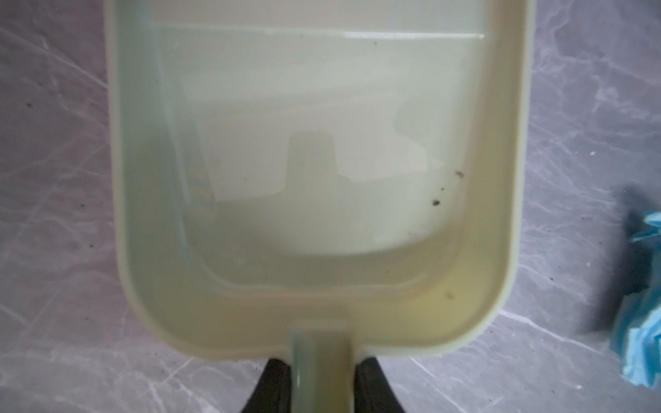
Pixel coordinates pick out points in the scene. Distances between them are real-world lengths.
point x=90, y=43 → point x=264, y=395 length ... 12.4 centimeters
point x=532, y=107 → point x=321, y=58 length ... 9.3 centimeters
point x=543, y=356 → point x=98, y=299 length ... 21.9 centimeters
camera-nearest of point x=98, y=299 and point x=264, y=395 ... Point x=264, y=395
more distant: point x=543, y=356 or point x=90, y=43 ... Point x=543, y=356
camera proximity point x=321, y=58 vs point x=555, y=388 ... Point x=321, y=58
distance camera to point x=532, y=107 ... 10.0 centimeters
